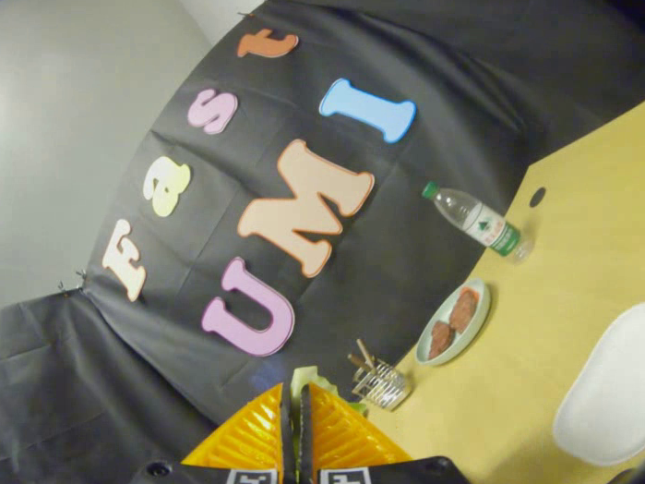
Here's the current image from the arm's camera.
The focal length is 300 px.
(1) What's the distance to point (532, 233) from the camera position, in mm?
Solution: About 484 mm.
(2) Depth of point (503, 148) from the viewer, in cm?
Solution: About 73.0 cm.
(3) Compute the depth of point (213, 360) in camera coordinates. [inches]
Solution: About 38.3 in.
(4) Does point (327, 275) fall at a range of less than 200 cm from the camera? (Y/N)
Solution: Y.
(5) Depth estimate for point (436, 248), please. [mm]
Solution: About 825 mm.
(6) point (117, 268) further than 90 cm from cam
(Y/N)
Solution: Y.
